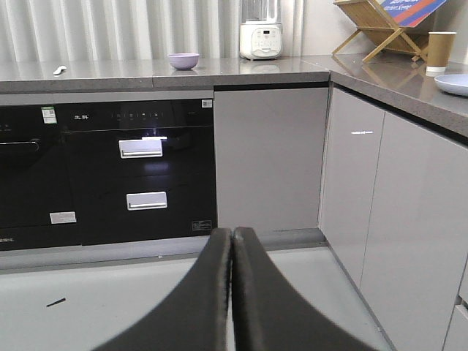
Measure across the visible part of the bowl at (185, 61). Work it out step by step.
Real span ≈ 11.4 cm
Opposite edges: (169, 61), (197, 61)
Span in pixels = 197 - 169 = 28 px
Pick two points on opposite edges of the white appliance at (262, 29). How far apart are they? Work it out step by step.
Real span ≈ 20.3 cm
Opposite edges: (240, 29), (281, 29)
Span in pixels = 281 - 240 = 41 px
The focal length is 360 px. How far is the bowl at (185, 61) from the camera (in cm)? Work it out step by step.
Depth = focal length * real span / span in pixels = 360 * 11.4 / 28 = 146.6 cm
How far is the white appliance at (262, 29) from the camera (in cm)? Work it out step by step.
Depth = focal length * real span / span in pixels = 360 * 20.3 / 41 = 178.2 cm
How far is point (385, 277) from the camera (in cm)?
108.4
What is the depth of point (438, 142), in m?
0.813
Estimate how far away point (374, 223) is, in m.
1.138
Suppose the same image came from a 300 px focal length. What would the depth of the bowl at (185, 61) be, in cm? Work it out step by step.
Depth = focal length * real span / span in pixels = 300 * 11.4 / 28 = 122.1 cm
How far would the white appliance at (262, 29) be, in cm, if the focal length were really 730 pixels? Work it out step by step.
Depth = focal length * real span / span in pixels = 730 * 20.3 / 41 = 361.4 cm
